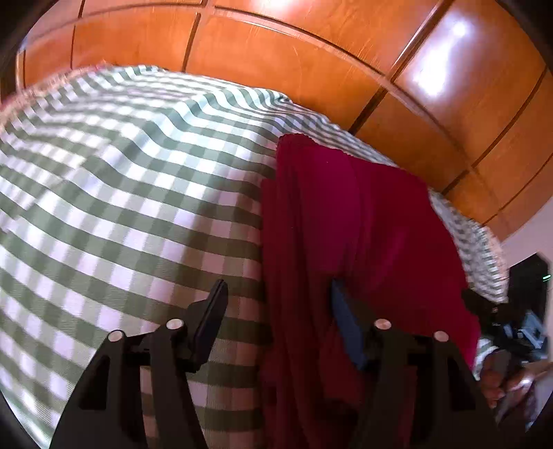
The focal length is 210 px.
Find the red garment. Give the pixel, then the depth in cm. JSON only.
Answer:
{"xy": [362, 224], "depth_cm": 15.1}

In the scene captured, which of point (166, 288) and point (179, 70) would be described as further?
point (179, 70)

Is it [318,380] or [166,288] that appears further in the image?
[166,288]

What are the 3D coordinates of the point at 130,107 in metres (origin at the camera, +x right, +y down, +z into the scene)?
(-0.170, -0.146, 0.173)

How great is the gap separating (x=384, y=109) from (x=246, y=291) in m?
0.457

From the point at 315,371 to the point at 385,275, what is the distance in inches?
3.38

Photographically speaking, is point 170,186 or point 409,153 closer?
point 170,186

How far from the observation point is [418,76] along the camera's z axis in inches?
10.91

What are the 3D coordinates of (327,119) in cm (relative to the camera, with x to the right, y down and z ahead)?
(10.1, -22.4, 37.2)

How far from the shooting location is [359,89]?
338 millimetres

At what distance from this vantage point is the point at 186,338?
2.71 inches

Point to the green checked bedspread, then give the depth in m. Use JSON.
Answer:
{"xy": [120, 190], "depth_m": 0.132}

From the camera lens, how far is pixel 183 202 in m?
0.150

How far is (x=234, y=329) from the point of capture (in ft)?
0.380

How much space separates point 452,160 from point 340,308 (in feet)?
1.998

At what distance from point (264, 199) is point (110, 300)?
5.46 inches

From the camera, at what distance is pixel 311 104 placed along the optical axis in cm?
38.4

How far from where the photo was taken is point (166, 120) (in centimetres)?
16.7

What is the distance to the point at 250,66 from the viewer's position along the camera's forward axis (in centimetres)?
32.3
